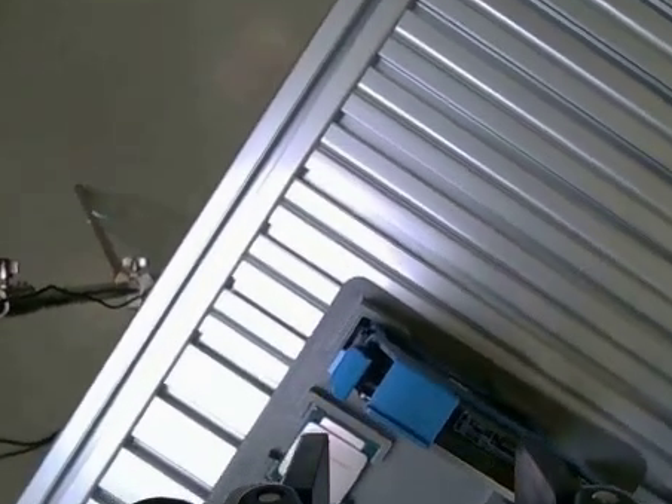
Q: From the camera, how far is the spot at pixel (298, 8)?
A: 123.4cm
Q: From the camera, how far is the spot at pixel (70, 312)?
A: 126.7cm
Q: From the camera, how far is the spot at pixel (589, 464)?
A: 33.6cm
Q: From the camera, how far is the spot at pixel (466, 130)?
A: 35.3cm
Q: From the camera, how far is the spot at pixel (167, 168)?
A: 125.1cm
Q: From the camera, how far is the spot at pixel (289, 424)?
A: 34.9cm
